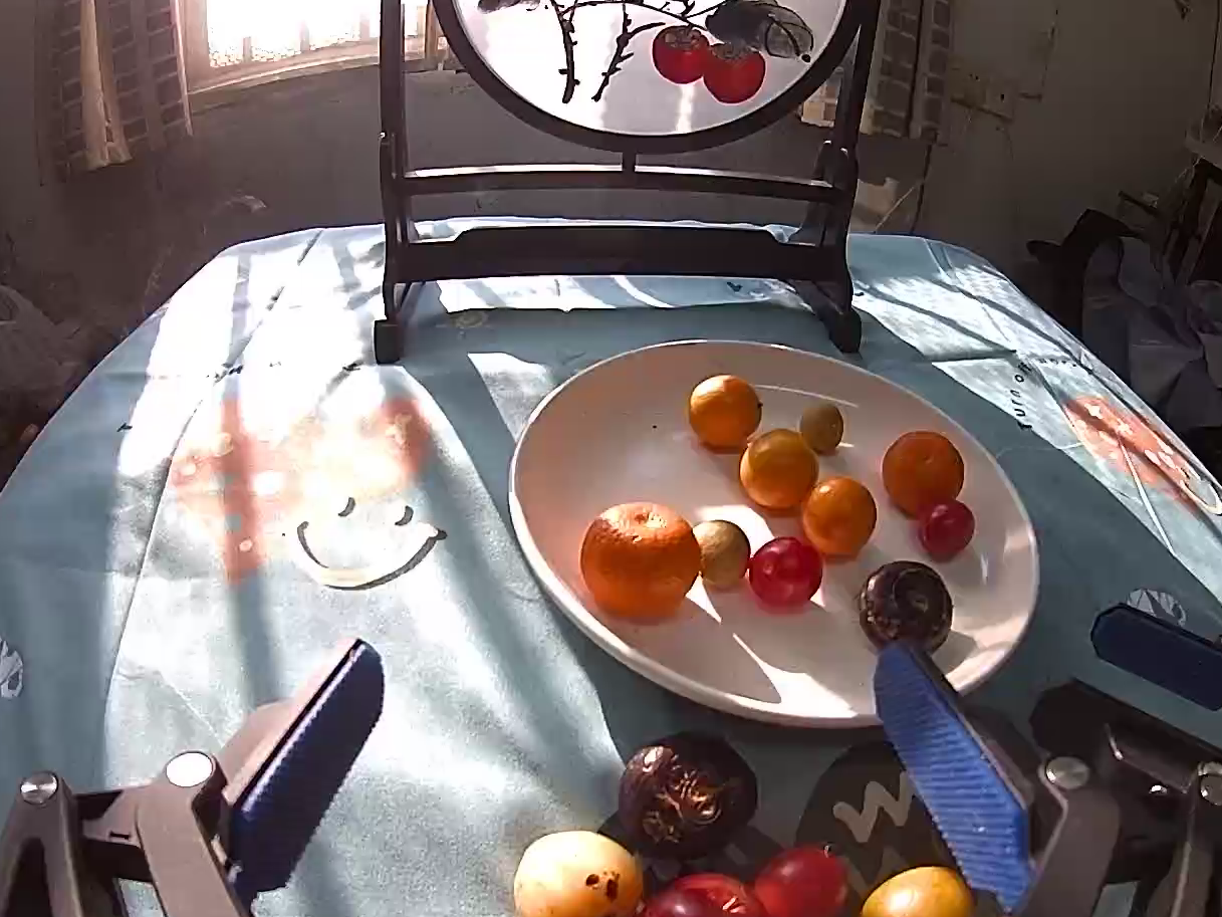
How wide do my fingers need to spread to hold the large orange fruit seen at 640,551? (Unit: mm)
I'd put it at 46 millimetres.
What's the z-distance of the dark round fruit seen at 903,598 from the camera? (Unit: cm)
Maybe 23.1 centimetres.
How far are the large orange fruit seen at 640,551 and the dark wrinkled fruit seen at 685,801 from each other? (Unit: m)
The distance is about 0.092 metres.
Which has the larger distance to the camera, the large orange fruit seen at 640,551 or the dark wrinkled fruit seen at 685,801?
Looks like the large orange fruit.
